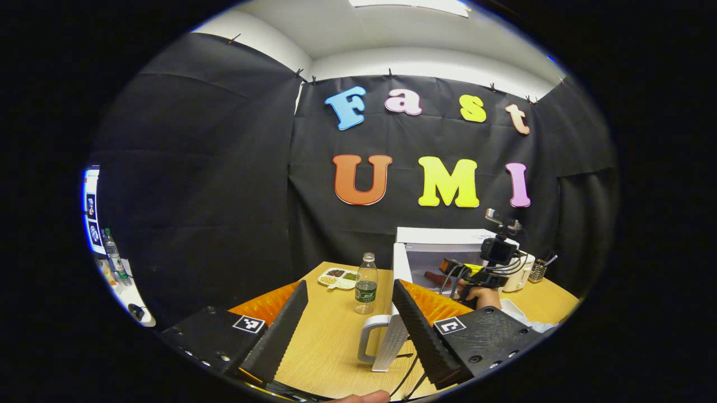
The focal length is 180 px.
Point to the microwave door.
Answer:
(387,338)

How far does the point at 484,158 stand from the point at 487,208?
0.321 metres

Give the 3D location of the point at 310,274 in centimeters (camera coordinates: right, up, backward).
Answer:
(-18.7, -32.8, -66.0)

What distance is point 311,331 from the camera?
1.048 ft

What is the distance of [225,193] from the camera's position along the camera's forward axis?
58.5 centimetres

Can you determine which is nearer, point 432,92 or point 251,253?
point 251,253

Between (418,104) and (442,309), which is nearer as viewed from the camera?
(442,309)

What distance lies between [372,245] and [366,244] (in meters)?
0.029

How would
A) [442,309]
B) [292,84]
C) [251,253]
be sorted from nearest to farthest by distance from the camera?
1. [442,309]
2. [251,253]
3. [292,84]

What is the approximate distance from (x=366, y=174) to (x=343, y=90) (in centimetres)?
65.6

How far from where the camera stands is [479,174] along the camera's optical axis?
2.599 feet

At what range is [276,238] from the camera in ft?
2.692

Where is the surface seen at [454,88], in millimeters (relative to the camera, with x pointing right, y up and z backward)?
(647, 872, -816)

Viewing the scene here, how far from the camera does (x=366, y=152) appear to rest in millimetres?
909

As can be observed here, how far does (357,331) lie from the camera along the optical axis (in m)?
0.339

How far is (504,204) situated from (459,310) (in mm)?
986

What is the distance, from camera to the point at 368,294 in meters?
0.409

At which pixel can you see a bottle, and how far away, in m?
(367, 283), 0.412 m

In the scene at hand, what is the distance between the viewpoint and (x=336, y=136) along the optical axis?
0.923 meters

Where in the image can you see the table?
(330, 347)
